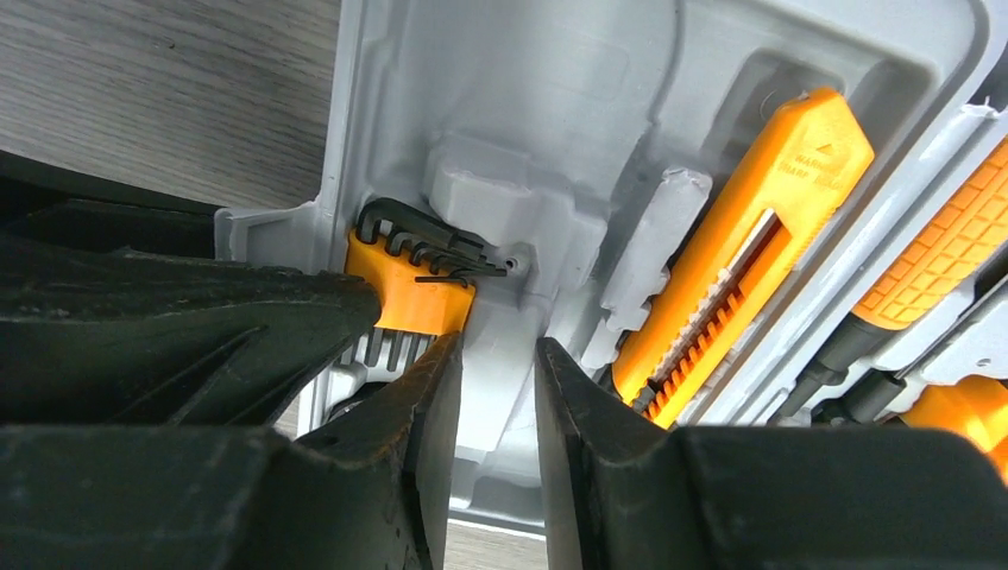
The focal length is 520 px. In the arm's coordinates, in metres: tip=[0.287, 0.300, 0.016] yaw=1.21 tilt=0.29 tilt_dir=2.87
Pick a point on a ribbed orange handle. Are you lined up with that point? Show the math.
Ribbed orange handle: at (964, 234)
Spot straight below the gripper: (496, 344)
Gap right in the image ≈ 0.101 m
Gap up in the image ≈ 0.047 m
Image right, in the arm's axes = (cos(yaw), sin(yaw)) = (cos(1.21), sin(1.21)) = (0.353, 0.936)
Image up, in the arm's axes = (-sin(yaw), cos(yaw)) = (-0.936, 0.353)
Move = gap right × image right + gap up × image up = 0.101 × (0.353, 0.936) + 0.047 × (-0.936, 0.353) = (-0.008, 0.111) m
Goal = tip + move = (0.287, 0.300) + (-0.008, 0.111) = (0.279, 0.411) m
Length of the move = √((-0.008)² + 0.111²) = 0.111 m
Lined up (within 0.02 m)? 0.111 ≥ 0.02, so no
